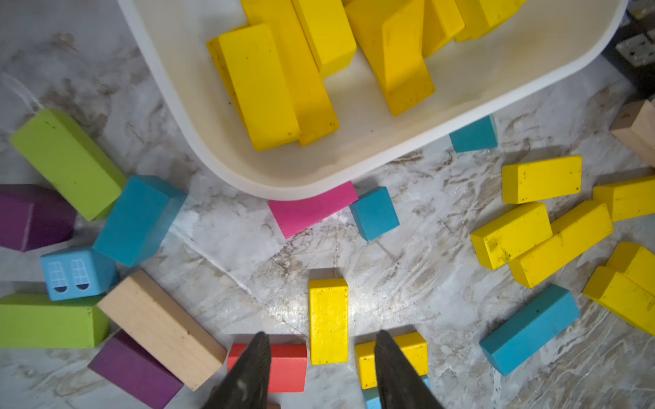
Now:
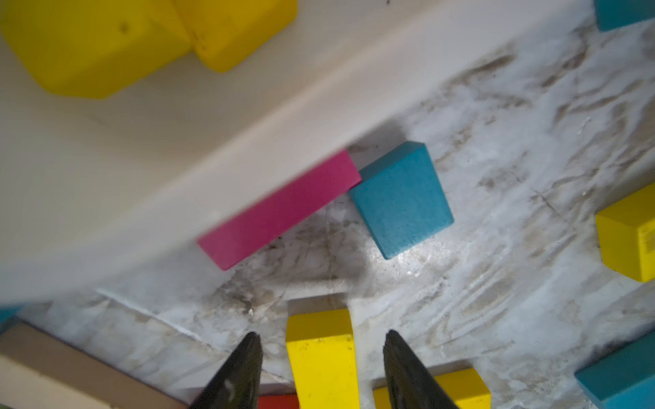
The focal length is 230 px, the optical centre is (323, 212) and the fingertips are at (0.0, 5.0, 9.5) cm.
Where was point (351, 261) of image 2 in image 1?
[348, 247]
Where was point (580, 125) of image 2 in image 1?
[455, 189]
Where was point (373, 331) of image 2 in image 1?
[358, 295]
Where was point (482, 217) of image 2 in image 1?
[415, 229]
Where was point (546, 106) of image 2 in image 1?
[439, 179]
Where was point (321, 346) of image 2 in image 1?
[329, 292]
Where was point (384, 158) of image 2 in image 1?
[368, 192]
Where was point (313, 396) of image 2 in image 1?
[320, 333]
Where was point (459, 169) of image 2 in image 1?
[402, 202]
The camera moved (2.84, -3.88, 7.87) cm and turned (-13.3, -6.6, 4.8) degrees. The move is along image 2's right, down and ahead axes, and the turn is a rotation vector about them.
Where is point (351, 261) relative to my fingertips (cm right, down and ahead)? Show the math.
Match in image 1: (348, 247)
Lens distortion: small
With the camera's turn undone = (348, 247) rotated by (13.3, 6.6, -4.8) degrees = (376, 190)
Shift in y = 190 - 261 = -71 px
Pixels from centre = 190 - 212 = -22 px
Depth = (focal length * move down - pixels from centre * move ahead) / shift = (230 * (-3.88) - (-22) * 7.87) / (-71) = (-892.4 - (-173.14)) / (-71) = -719.26 / (-71) = 10.1 cm
Right of the camera ~ 1.2 cm
Down from the camera ~ 2.0 cm
Offset = (right, down, depth) - fingertips = (1.2, 2.0, 10.1) - (0.0, 5.0, 9.5) = (1.2, -3.0, 0.6) cm
Would closing now pinch that exact spot? no
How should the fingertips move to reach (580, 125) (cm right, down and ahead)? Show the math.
Match in image 1: (455, 189)
Lens distortion: small
With the camera's turn undone = (455, 189) rotated by (13.3, 6.6, -4.8) degrees = (498, 114)
Shift in x = 498 - 580 = -82 px
Pixels from centre = 498 - 323 = 175 px
Depth = (focal length * move right - pixels from centre * move ahead) / shift = (230 * 2.84 - 175 * 7.87) / (-82) = (653.2 - 1377.25) / (-82) = -724.05 / (-82) = 8.8 cm
Right of the camera ~ 9.8 cm
Down from the camera ~ -3.2 cm
Offset = (right, down, depth) - fingertips = (9.8, -3.2, 8.8) - (0.0, 5.0, 9.5) = (9.8, -8.2, -0.7) cm
Would closing now pinch that exact spot? no
